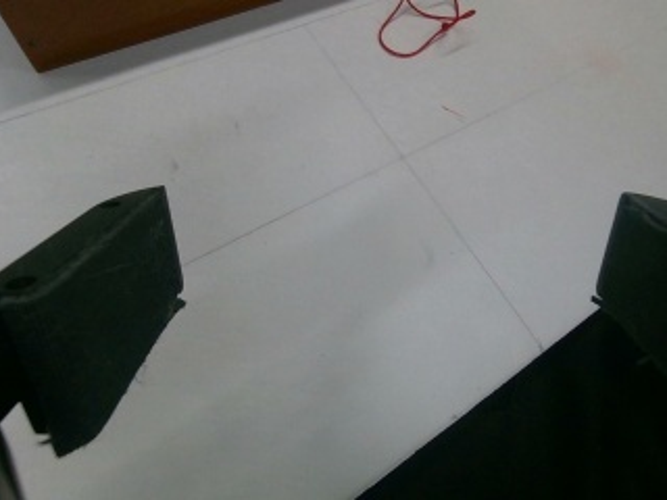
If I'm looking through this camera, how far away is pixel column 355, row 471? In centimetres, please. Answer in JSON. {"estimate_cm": 16.1}
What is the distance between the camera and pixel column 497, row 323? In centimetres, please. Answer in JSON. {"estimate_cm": 19.0}
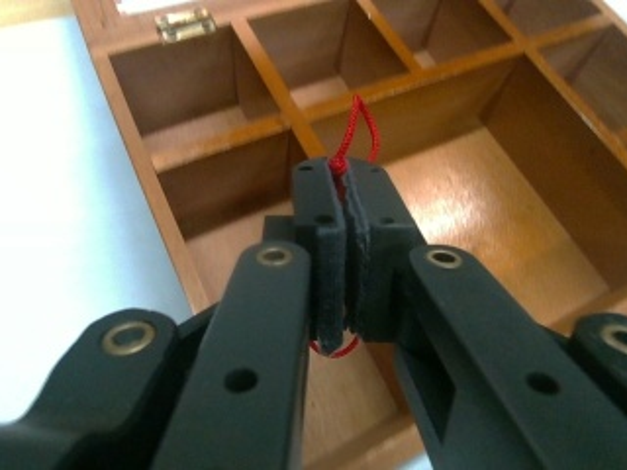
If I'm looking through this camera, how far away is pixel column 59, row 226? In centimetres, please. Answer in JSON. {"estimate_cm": 19.3}
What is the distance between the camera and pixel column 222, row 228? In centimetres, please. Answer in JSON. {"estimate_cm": 20.3}
